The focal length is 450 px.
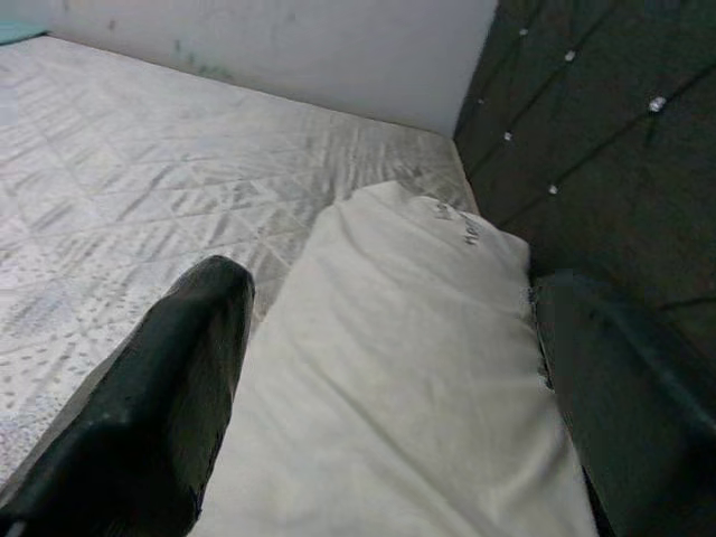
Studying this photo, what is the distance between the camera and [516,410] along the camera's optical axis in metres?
0.39

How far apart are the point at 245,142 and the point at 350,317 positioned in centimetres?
73.7

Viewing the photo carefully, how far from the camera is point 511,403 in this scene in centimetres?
39.3

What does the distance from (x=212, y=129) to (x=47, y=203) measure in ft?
1.45

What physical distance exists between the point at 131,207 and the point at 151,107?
44.3 centimetres

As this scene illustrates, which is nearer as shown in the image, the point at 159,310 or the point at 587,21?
the point at 159,310

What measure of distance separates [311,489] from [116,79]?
121.7cm

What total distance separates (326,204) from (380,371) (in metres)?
0.57

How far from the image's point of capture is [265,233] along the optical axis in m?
0.79

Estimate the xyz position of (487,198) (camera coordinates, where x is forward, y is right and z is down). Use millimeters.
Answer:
(992, 280, -143)

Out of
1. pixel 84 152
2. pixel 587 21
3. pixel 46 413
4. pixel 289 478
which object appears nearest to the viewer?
pixel 289 478

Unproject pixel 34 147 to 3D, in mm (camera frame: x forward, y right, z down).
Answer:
(828, -590, -214)

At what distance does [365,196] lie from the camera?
27.07 inches

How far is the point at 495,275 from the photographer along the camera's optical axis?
55.0 cm

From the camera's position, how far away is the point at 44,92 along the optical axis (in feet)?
3.32

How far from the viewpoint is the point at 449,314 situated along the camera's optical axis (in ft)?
1.48

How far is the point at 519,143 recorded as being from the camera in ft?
2.87

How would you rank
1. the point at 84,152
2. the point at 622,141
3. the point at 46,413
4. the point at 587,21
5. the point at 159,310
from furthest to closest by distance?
the point at 84,152 → the point at 587,21 → the point at 622,141 → the point at 46,413 → the point at 159,310

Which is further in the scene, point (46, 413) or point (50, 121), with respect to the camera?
point (50, 121)

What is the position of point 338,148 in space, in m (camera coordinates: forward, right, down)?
(1.141, -0.051, -0.291)

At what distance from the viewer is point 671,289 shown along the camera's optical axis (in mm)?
459

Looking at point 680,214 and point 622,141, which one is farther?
point 622,141

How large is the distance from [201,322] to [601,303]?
0.07 meters
